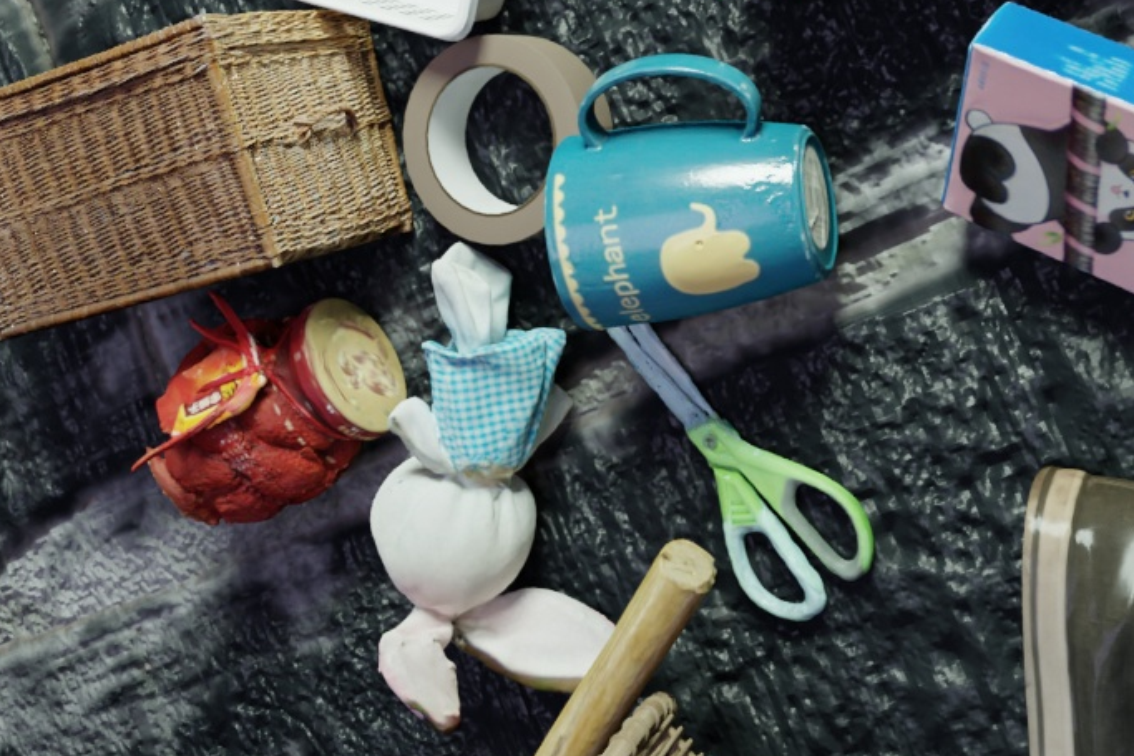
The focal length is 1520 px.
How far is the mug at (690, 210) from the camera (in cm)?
61.9
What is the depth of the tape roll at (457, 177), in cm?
69.0
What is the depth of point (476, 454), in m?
0.630
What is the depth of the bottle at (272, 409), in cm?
72.1
